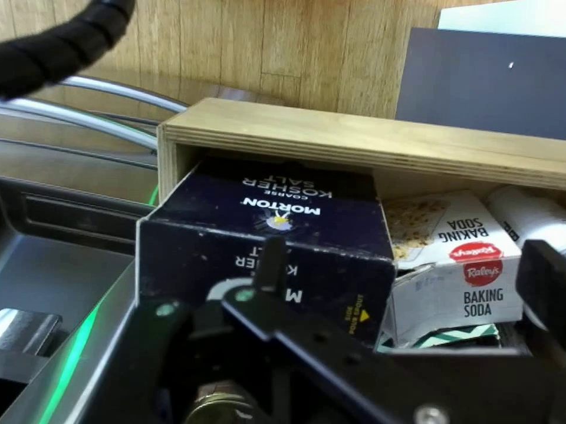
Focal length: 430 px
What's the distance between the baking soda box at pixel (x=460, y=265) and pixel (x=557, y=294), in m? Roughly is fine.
0.14 metres
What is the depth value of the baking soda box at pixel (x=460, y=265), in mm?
264 millimetres
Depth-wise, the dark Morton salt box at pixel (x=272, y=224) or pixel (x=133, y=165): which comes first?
the dark Morton salt box at pixel (x=272, y=224)
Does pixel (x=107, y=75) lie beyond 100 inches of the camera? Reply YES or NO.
NO
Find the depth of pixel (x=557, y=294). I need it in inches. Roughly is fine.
5 inches
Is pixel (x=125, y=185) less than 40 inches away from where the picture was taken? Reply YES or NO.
YES
